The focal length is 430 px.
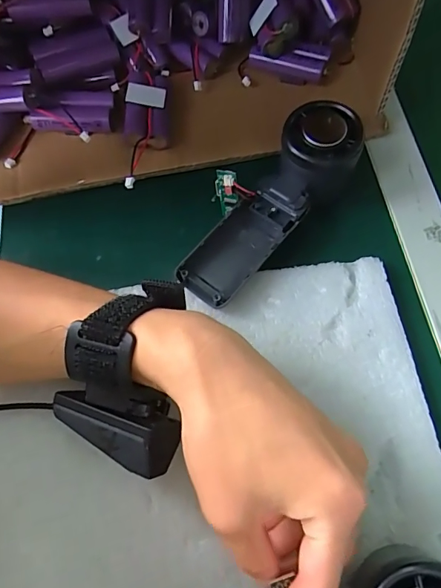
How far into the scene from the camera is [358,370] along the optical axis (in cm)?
27.3

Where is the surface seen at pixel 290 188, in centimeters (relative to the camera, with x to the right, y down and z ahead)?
(4.9, -7.4, 30.4)

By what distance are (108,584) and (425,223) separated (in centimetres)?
31.5

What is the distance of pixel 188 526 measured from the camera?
0.801 ft

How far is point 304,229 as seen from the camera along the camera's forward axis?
322 millimetres

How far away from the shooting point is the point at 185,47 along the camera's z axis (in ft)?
1.24

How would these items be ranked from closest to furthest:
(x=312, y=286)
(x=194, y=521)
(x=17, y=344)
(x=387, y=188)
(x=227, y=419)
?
(x=227, y=419) → (x=17, y=344) → (x=194, y=521) → (x=312, y=286) → (x=387, y=188)

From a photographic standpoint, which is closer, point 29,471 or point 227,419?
point 227,419

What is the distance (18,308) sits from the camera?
0.23m

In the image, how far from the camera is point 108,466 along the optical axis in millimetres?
255

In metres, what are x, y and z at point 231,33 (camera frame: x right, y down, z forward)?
(0.009, -0.222, 0.368)

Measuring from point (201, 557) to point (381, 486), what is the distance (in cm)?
11.0

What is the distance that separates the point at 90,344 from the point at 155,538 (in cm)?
12.3

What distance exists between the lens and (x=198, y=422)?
0.598ft

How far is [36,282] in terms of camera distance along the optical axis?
0.24 metres

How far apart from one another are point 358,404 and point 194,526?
0.12 meters

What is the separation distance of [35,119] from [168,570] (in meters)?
0.33

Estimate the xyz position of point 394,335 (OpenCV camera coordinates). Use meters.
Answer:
(0.114, 0.027, 0.282)

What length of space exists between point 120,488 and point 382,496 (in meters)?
0.15

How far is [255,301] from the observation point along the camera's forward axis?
293mm

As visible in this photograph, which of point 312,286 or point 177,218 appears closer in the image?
point 312,286

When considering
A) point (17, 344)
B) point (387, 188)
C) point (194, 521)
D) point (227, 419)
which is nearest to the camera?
point (227, 419)
